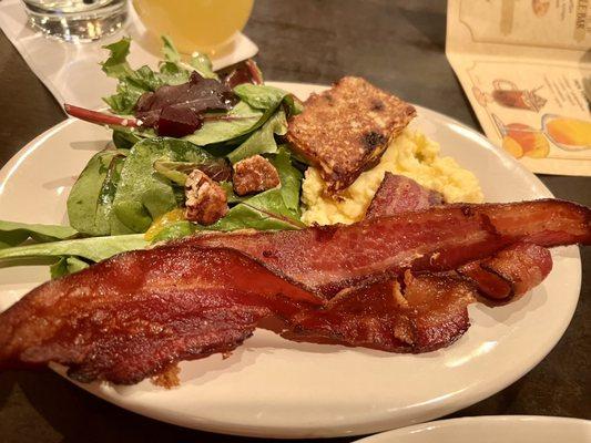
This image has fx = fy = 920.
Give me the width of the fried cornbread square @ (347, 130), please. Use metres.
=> Around 0.056 meters.
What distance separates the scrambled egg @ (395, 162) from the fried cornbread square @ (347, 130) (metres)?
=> Around 0.033 meters.
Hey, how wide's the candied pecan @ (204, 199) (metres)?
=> Around 0.019 meters.
